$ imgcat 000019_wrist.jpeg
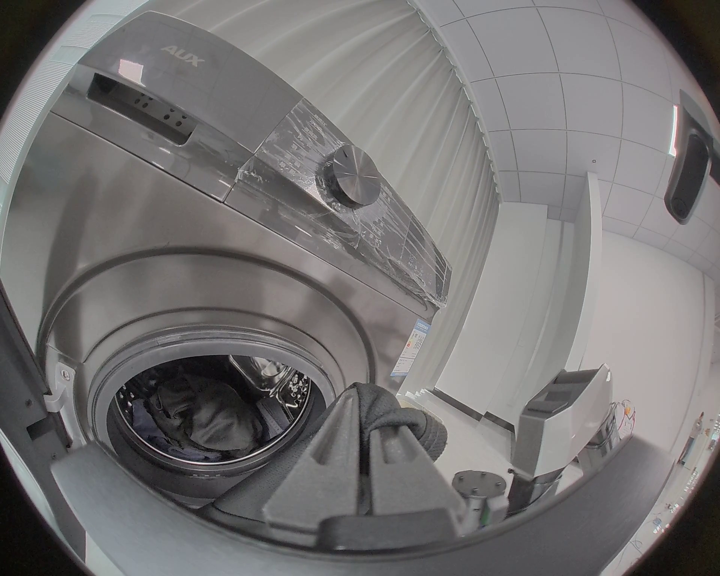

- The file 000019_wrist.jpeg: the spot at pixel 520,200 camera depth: 2.1m
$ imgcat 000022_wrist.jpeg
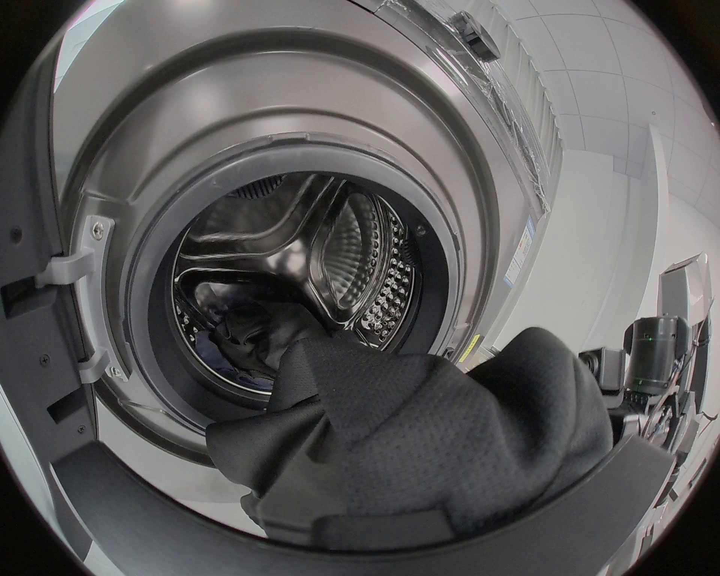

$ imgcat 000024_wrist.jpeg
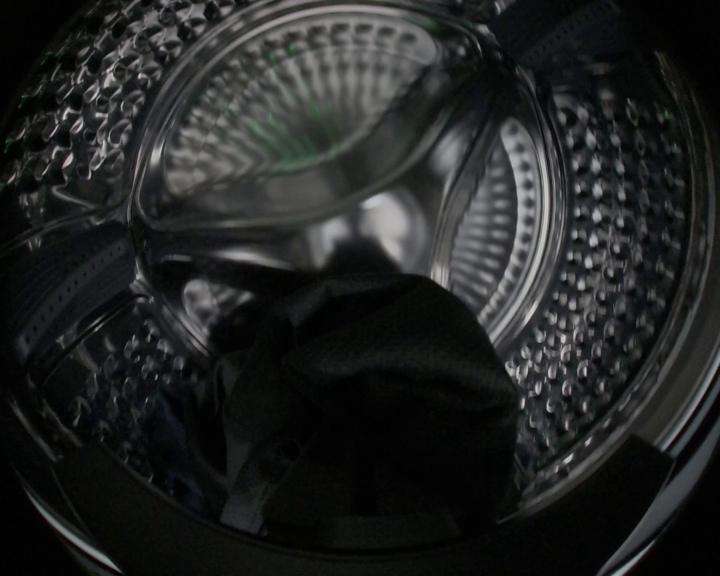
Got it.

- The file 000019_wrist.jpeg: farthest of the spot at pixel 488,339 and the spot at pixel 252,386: The spot at pixel 488,339
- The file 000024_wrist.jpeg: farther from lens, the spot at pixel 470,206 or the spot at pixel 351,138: The spot at pixel 470,206
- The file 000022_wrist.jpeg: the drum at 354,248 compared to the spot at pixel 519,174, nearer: The spot at pixel 519,174
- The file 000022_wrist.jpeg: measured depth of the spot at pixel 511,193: 0.2m
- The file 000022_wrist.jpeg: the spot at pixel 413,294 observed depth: 0.3m
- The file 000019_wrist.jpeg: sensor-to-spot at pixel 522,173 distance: 1.7m
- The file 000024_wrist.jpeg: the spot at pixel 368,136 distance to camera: 0.1m
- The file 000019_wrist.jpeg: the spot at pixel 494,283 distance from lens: 2.2m
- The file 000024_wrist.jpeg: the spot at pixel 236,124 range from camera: 0.1m
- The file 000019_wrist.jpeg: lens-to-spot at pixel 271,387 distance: 0.5m
